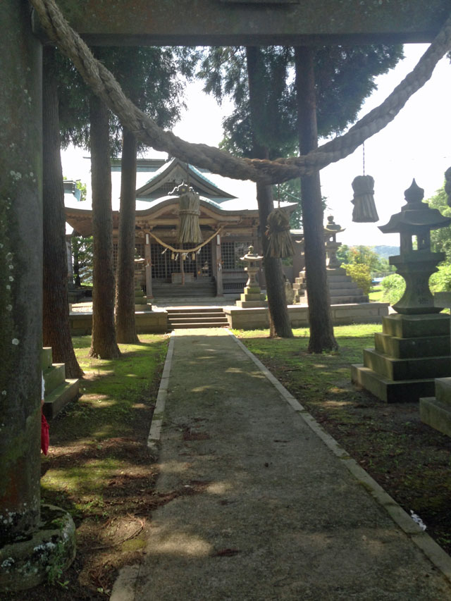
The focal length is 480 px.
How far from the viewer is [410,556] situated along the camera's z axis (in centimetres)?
268

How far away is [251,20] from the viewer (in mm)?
2992

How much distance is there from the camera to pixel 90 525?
3188mm

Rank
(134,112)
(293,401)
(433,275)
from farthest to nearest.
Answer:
(433,275)
(293,401)
(134,112)

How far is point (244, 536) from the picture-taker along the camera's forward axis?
9.68 ft

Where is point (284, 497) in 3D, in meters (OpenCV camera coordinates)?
(0.44, 1.46, 3.52)

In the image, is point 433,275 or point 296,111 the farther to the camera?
point 433,275

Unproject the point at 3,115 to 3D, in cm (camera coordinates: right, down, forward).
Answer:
(-113, -94, 242)

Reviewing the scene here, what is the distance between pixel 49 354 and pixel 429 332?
4.99m

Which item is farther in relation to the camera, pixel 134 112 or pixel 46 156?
pixel 46 156

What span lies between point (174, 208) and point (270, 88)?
32.3 feet

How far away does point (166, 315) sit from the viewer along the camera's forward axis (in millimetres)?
16750

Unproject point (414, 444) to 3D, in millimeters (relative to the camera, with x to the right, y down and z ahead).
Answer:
(1860, 1413, 4672)

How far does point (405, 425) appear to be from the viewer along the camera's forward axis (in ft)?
17.1

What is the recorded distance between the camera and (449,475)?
12.8 ft

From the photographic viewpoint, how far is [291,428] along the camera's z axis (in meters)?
5.32

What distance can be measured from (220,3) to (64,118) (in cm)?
871

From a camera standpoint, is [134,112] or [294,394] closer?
[134,112]

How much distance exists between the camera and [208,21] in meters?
2.97

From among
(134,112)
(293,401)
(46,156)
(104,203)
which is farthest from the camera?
(104,203)

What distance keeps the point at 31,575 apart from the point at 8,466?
1.83 ft

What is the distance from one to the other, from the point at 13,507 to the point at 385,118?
11.6 ft

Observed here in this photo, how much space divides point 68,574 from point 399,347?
4.90 meters
